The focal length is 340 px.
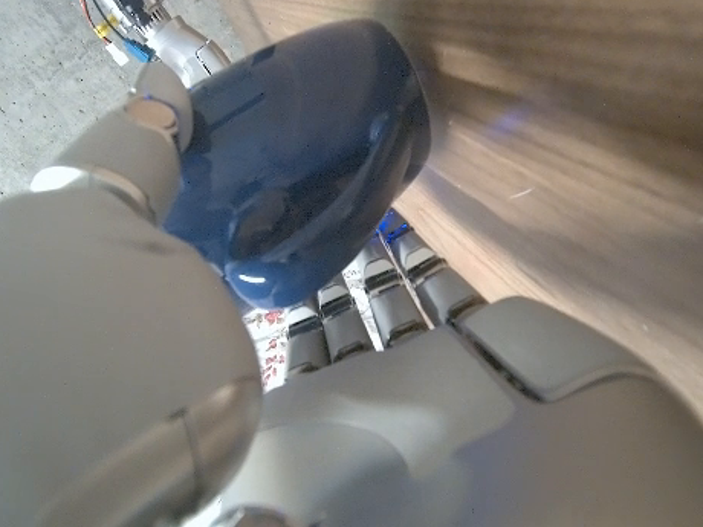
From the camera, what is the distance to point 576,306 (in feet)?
0.471

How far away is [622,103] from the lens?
3.15 inches

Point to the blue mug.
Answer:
(306, 158)

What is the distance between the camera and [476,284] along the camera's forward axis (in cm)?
24.7

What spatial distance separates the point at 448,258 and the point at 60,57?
912mm

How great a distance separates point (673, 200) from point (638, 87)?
26 mm

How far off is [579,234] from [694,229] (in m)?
0.036

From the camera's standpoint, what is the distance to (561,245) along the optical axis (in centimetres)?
13.0

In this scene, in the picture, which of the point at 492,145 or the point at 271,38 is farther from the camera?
the point at 271,38

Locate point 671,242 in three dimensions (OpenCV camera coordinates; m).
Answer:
(0.080, -0.005, 0.088)

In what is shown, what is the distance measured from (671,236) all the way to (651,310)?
0.102 ft

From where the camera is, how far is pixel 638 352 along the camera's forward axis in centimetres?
12.5

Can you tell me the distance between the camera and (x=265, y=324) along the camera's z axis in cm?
80.8

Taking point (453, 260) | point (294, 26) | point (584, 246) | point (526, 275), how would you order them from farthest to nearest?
point (294, 26)
point (453, 260)
point (526, 275)
point (584, 246)

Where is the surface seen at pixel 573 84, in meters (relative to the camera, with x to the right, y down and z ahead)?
(0.056, -0.041, 0.088)

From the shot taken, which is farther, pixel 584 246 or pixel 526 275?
pixel 526 275

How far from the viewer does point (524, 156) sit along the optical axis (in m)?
0.121

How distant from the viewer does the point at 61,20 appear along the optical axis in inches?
27.21
